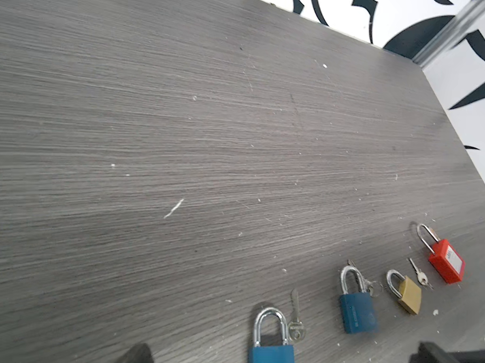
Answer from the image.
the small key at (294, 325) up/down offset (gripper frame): Down 11.2 cm
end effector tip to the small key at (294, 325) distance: 16.0 cm
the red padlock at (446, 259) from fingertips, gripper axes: Right 23.2 cm, down 14.3 cm and forward 24.1 cm
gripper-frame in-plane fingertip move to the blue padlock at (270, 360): Left 0.7 cm and down 10.5 cm
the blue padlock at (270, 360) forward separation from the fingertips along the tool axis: 7.5 cm
